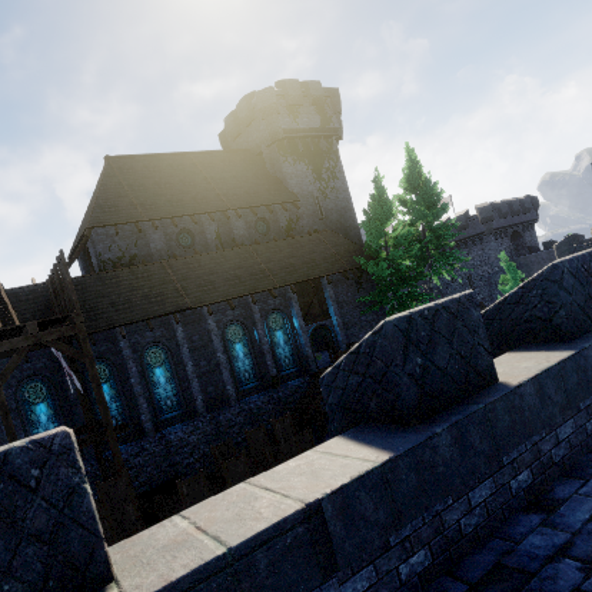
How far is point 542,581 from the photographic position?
3262 mm

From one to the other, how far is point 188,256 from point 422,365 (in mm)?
24687

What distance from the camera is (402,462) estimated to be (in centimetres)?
353

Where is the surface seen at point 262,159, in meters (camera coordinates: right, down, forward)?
(-2.82, -10.61, 36.81)

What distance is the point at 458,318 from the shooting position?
15.3 ft

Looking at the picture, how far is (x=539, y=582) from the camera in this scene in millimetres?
3250

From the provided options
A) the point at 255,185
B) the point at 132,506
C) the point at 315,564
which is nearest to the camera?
the point at 315,564

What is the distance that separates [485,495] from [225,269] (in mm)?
24816

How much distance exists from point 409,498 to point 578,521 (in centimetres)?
155

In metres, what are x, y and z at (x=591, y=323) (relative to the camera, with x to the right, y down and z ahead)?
(3.71, 0.38, 6.14)

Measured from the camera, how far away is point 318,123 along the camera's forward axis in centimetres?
3686

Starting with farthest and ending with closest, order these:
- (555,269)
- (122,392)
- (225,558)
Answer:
1. (122,392)
2. (555,269)
3. (225,558)

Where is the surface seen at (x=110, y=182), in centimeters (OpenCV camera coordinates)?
(-1183, -715, 2874)

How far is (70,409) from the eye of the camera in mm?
20844

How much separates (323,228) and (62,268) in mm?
23143

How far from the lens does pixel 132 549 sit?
2.93 metres

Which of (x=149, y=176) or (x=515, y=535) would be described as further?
(x=149, y=176)

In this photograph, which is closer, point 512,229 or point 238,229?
point 238,229

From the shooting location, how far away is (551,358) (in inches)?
207

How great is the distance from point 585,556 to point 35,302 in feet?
77.8

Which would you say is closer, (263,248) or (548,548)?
(548,548)

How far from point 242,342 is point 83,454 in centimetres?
1050

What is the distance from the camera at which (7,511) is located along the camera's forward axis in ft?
7.60
